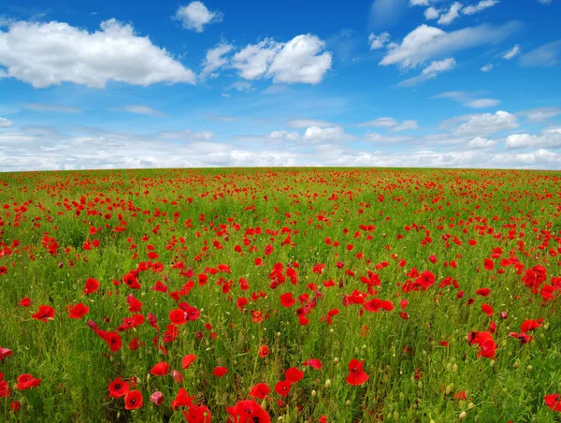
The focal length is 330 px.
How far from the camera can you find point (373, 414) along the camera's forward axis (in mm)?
2047

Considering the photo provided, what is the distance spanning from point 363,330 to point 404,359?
0.45 meters

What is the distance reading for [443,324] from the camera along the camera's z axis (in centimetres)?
273

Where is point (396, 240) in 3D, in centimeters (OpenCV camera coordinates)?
(194, 47, 550)

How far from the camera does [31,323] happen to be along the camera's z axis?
8.41 feet

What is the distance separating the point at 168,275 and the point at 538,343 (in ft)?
11.1

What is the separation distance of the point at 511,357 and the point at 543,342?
311mm

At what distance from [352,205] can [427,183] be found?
5780mm

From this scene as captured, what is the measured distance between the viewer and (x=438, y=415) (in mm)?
1793

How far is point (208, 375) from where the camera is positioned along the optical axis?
2213mm

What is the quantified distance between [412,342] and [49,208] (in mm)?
8616

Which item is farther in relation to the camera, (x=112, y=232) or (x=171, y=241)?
(x=112, y=232)

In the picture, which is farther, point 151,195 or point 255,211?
point 151,195

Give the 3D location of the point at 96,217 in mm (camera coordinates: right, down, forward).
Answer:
(-3825, 127, 6883)

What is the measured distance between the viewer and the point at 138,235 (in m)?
6.05

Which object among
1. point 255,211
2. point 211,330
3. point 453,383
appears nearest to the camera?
point 453,383

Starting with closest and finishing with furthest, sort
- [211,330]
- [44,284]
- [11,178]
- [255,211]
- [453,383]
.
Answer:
[453,383] → [211,330] → [44,284] → [255,211] → [11,178]

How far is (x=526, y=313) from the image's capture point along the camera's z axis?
2.85m

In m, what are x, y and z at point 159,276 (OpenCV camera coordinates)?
(-1.26, 0.67, 3.43)

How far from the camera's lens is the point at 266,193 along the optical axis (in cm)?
1065

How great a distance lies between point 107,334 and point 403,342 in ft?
6.93

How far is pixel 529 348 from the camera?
2434mm

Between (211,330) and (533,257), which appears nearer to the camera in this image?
(211,330)
